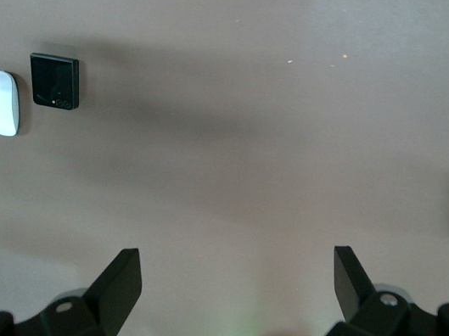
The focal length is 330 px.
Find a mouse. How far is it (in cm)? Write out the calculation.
Position in the image: (2, 102)
Edges: (2, 70), (2, 135)
Size in the image = 135 - 70 = 65 px
Physical size ≈ 11.3 cm
Depth = focal length · physical size / size in the image = 330 · 11.3 / 65 = 57.4 cm
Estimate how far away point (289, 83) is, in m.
0.505
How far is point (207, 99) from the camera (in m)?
0.525
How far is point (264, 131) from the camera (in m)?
0.530
